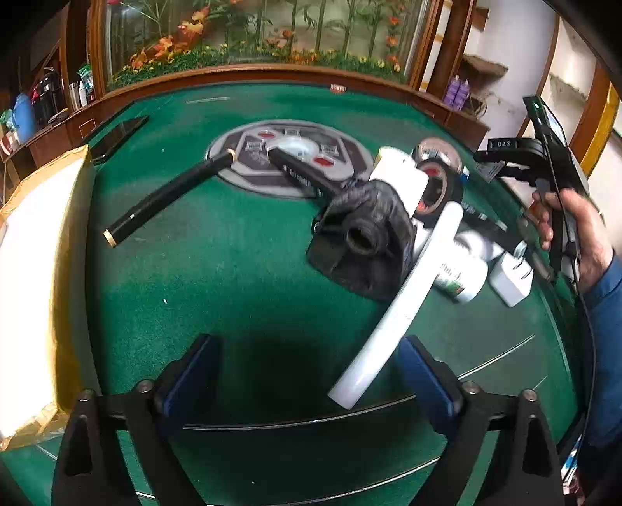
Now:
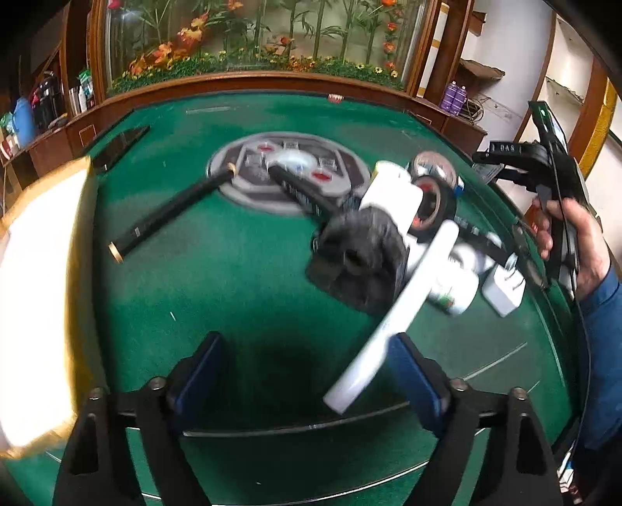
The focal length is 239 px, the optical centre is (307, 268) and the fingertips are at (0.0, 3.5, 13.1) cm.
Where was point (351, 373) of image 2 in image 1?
[357, 367]
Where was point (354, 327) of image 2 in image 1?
[358, 315]
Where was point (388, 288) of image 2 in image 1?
[395, 270]
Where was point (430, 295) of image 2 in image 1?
[437, 281]
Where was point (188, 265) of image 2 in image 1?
[188, 249]
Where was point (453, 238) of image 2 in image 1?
[458, 218]
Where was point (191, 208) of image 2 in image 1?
[190, 193]
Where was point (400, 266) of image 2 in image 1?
[407, 246]
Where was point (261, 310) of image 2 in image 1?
[260, 298]
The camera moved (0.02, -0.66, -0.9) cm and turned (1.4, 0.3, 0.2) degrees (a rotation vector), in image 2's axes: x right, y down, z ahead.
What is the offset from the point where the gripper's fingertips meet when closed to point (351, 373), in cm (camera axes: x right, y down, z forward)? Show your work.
In image 1: (357, 367)
Lens distortion: small
Corrected for the turn = (357, 367) rotated by (-1.4, -0.3, -0.2) degrees = (357, 374)
Disparity in x = 357 - 351 = 6 px, too small to triangulate
Depth ~ 11.5 cm
Right of the camera ~ 2.3 cm
Down from the camera ~ 5.5 cm
Offset = (right, down, depth) - fingertips = (2.3, 5.5, 11.5) - (0.0, 3.5, 13.1) = (2.3, 2.0, -1.6) cm
Is that point where the fingertips would close? maybe
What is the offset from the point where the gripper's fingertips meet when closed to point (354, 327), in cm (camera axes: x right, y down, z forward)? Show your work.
In image 1: (358, 315)
Lens distortion: small
Corrected for the turn = (358, 315) rotated by (-1.4, -0.3, -0.2) degrees = (357, 321)
Disparity in y = 321 - 327 = -6 px, too small to triangulate
Depth ~ 15.0 cm
Right of the camera ~ 3.1 cm
Down from the camera ~ 3.8 cm
Offset = (right, down, depth) - fingertips = (3.1, 3.8, 15.0) - (0.0, 3.5, 13.1) = (3.1, 0.3, 1.9) cm
Is that point where the fingertips would close? no
